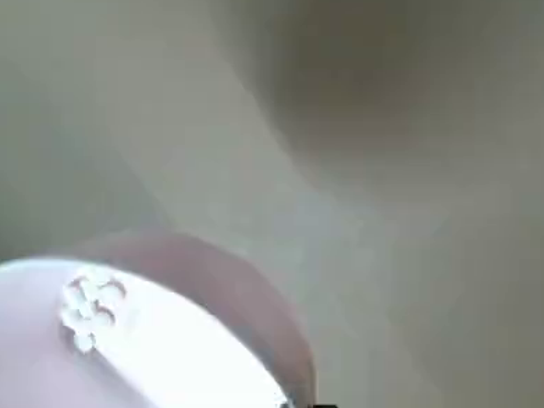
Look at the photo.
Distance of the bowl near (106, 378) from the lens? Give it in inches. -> 7.9 in
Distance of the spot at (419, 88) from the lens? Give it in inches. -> 10.0 in
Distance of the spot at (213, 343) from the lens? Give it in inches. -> 7.5 in
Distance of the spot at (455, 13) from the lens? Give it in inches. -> 9.4 in
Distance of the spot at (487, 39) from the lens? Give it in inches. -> 9.4 in
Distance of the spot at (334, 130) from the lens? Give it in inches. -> 10.8 in
